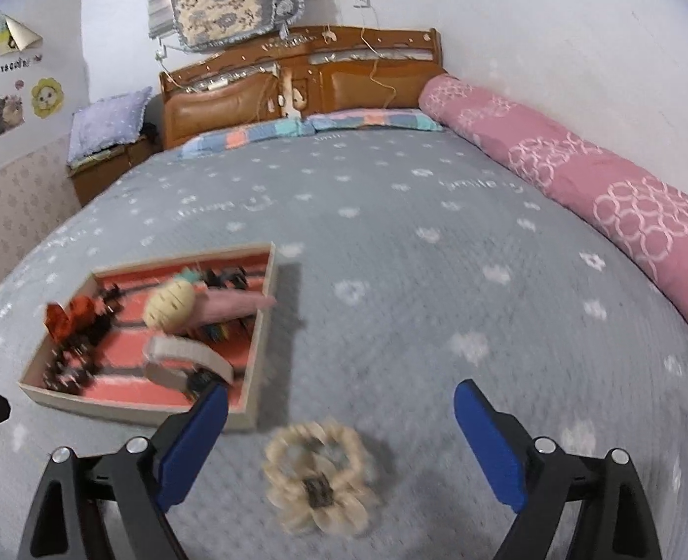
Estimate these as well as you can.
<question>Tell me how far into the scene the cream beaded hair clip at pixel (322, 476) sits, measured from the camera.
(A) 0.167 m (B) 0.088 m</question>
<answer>(A) 0.167 m</answer>
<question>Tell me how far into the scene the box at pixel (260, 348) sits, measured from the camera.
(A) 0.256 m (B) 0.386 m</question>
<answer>(A) 0.256 m</answer>
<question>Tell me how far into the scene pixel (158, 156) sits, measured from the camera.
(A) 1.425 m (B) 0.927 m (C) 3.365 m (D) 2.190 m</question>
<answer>(A) 1.425 m</answer>
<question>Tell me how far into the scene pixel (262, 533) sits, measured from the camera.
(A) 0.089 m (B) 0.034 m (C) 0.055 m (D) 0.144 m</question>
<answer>(D) 0.144 m</answer>
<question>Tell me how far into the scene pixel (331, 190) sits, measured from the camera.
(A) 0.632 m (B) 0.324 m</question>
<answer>(A) 0.632 m</answer>
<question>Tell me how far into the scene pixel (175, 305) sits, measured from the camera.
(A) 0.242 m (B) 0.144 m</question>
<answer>(A) 0.242 m</answer>
